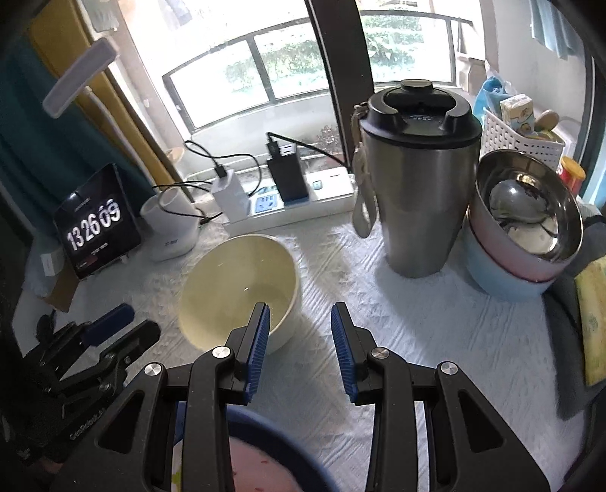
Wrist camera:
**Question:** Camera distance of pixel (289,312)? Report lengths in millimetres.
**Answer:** 162 millimetres.

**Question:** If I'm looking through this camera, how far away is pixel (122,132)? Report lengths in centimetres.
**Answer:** 26.3 centimetres.

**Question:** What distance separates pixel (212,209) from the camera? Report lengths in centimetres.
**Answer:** 37.8 centimetres.

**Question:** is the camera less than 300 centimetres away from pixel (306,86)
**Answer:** Yes.

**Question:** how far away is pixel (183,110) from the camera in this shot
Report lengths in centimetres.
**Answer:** 155.0 centimetres.

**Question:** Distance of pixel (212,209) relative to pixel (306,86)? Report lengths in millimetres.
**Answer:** 1635 millimetres.

